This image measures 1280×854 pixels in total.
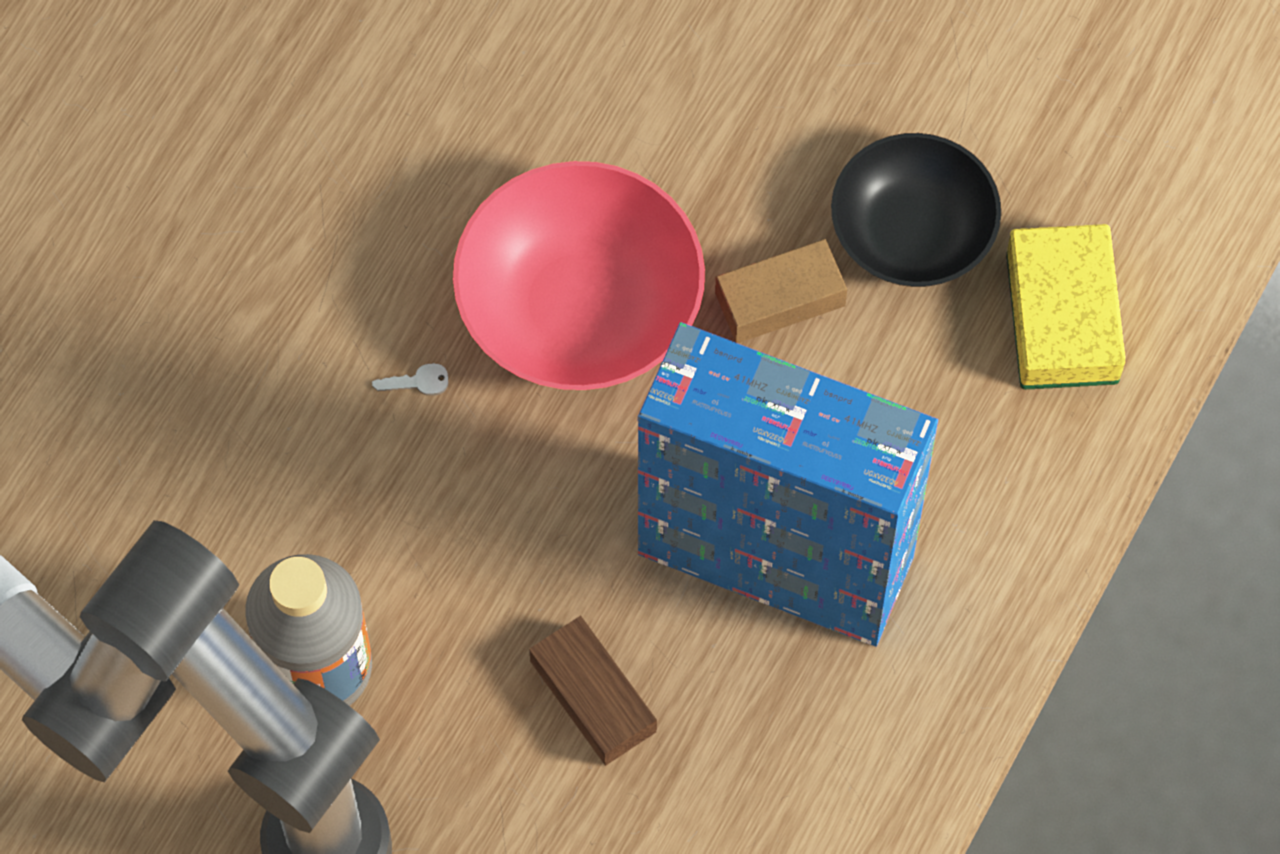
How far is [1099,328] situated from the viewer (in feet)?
7.66

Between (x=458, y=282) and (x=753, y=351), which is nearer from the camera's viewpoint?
(x=753, y=351)

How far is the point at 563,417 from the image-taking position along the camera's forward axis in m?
2.35

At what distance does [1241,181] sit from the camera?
240.9cm

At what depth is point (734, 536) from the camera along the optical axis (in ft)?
7.30

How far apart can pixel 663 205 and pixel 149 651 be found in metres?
0.53

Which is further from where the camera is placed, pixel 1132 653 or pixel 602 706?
pixel 1132 653

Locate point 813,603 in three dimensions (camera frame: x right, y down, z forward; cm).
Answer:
(9.9, 10.1, 227.2)

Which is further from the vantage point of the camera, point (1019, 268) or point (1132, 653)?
point (1132, 653)

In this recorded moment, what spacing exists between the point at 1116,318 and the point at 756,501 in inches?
11.69

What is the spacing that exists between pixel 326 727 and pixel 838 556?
1.020ft

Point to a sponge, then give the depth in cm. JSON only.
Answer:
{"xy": [1065, 307], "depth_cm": 234.1}

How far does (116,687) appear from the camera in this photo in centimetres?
202.2

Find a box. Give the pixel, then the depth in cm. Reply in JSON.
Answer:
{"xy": [780, 483], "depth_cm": 212.6}

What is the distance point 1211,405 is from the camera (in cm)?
311.3

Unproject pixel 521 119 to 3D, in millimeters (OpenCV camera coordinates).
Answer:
(-72, -187, 2425)

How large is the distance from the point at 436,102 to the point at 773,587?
0.39m

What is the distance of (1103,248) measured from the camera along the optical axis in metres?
2.36

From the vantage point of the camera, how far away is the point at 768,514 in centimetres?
217.5
